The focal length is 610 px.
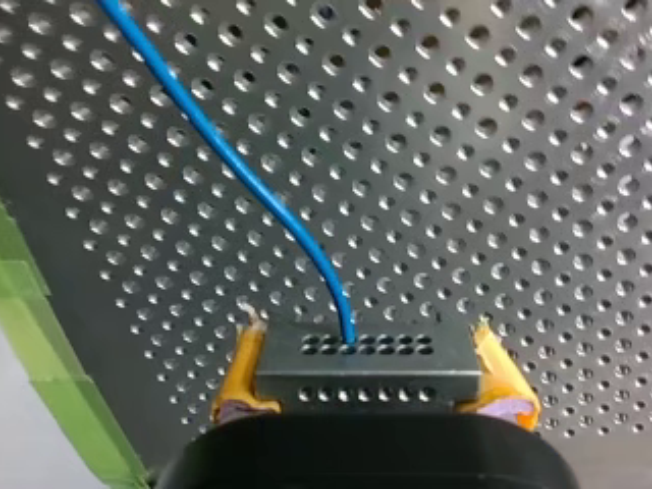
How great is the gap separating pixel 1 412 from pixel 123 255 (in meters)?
0.185

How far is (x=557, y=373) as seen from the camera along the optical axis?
0.348 m

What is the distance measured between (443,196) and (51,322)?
0.243m

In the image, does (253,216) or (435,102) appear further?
(253,216)

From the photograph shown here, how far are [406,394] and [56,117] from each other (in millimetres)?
248

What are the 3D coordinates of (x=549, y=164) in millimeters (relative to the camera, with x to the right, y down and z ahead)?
(102, -37, 277)

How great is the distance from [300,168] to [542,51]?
0.387 ft

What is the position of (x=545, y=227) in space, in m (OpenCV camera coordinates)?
(0.107, -0.008, 0.296)

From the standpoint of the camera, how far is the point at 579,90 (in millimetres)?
258

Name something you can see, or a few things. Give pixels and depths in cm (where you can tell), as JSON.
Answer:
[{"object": "table", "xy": [583, 153], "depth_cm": 27.5}, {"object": "cable", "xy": [237, 164]}, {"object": "connector", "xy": [367, 371], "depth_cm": 11.0}]

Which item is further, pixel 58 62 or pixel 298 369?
pixel 58 62

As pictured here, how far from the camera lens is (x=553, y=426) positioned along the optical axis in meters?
0.373

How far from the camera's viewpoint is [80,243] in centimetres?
33.7

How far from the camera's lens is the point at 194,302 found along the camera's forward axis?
350 mm

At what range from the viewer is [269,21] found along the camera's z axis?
0.851 ft

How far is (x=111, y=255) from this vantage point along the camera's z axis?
0.341m

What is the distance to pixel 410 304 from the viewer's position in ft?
1.089

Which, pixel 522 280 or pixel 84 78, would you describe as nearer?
pixel 84 78
